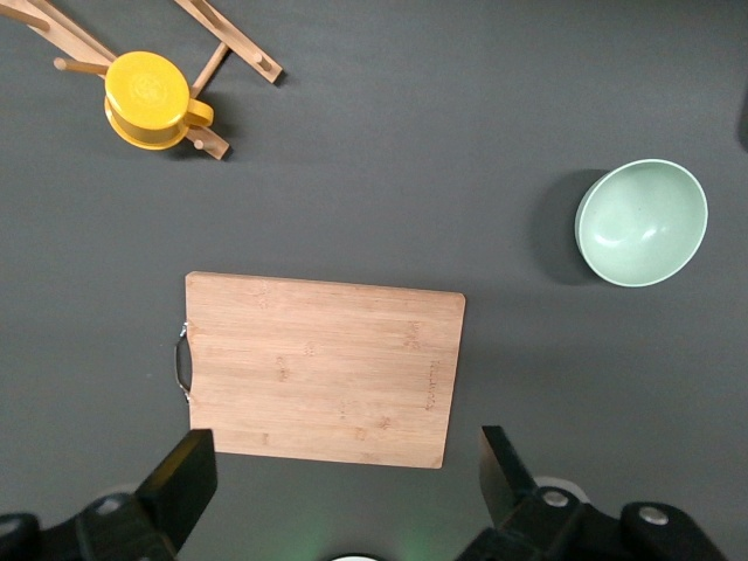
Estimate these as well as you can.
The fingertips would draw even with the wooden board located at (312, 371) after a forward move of 38.9 cm.
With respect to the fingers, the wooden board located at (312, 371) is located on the left.
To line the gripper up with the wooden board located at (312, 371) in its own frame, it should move 7.0 cm left and 7.8 cm down.
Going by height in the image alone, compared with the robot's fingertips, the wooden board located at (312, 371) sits higher.
